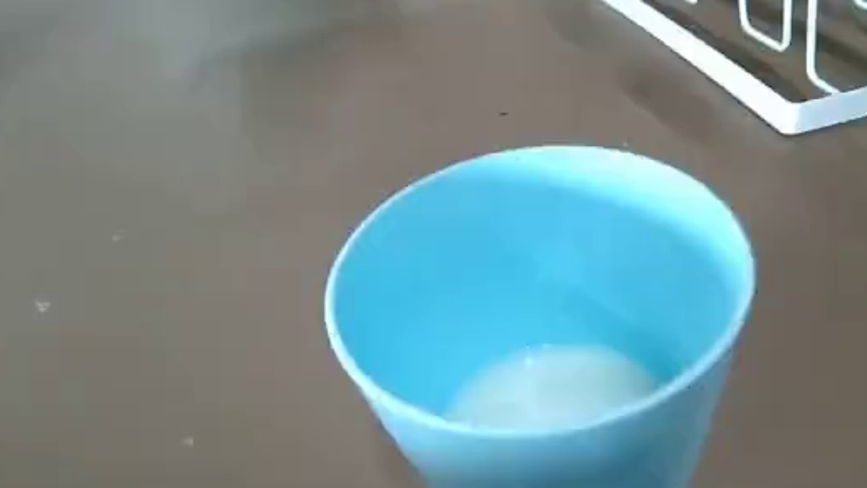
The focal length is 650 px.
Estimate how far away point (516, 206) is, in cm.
15.8
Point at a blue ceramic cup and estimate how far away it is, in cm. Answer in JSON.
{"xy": [543, 371], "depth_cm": 17.4}
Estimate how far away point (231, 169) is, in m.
0.334
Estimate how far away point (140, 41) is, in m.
0.506
